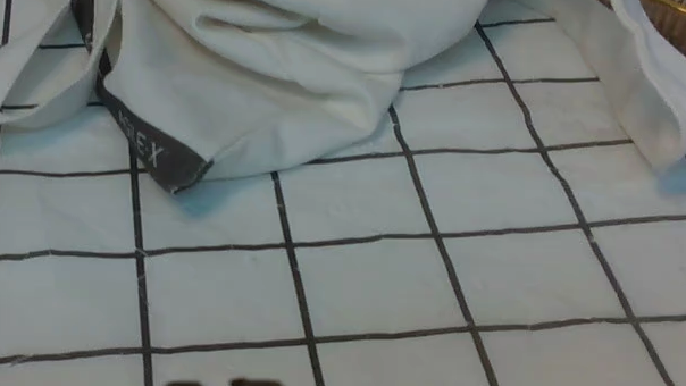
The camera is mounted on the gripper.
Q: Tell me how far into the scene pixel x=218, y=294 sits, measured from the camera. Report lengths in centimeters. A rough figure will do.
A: About 31 centimeters.
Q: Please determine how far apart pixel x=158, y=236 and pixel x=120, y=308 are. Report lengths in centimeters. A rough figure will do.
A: About 3 centimeters.
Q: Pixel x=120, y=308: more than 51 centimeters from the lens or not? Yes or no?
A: No.
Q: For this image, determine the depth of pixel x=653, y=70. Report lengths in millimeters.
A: About 331 millimeters.
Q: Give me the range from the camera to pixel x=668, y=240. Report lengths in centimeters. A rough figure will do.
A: About 34 centimeters.
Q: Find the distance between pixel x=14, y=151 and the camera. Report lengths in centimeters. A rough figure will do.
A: About 34 centimeters.
